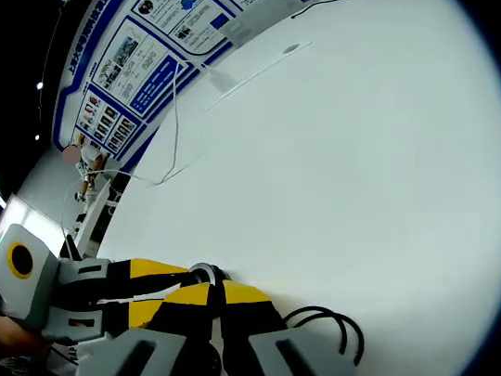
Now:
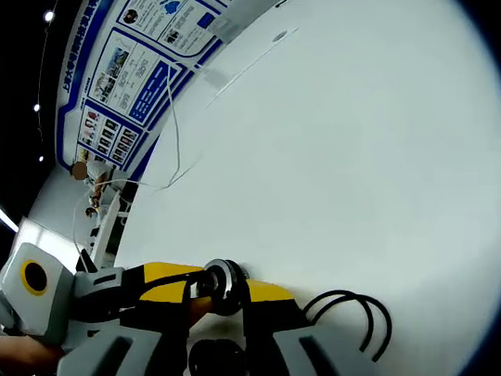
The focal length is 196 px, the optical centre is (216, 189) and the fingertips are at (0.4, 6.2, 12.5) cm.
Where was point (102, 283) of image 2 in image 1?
[87, 273]
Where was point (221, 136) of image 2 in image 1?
[220, 141]
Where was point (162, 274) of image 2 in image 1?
[148, 271]
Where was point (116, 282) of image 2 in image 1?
[101, 274]
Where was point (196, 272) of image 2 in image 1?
[181, 273]
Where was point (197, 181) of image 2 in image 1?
[191, 182]
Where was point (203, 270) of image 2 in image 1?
[188, 272]
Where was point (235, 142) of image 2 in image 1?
[234, 149]
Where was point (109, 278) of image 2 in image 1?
[94, 269]
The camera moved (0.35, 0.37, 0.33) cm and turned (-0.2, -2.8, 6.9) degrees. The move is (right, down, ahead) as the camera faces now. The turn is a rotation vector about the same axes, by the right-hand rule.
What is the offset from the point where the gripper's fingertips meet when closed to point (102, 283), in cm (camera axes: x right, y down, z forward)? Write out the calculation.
Match in image 1: (87, 273)
Lens distortion: too large to triangulate
Depth: about 13.3 cm
Right of the camera: about -9.7 cm
Down from the camera: about 8.0 cm
Offset = (right, down, depth) - fingertips = (-9.7, 8.0, 13.3) - (0.4, 6.2, 12.5) = (-10.1, 1.8, 0.8) cm
Is that point where the fingertips would close? no
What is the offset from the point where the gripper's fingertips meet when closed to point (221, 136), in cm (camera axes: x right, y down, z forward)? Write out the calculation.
Match in image 1: (220, 141)
Lens distortion: small
Corrected for the turn = (220, 141) rotated by (0.2, 2.8, -6.9) degrees = (224, 139)
Shift in x = 224 - 221 = 3 px, too small to triangulate
Depth: about 28.7 cm
Right of the camera: about 0.8 cm
Down from the camera: about -7.9 cm
Offset = (right, down, depth) - fingertips = (0.8, -7.9, 28.7) - (0.4, 6.2, 12.5) = (0.4, -14.1, 16.2) cm
Is that point where the fingertips would close? no
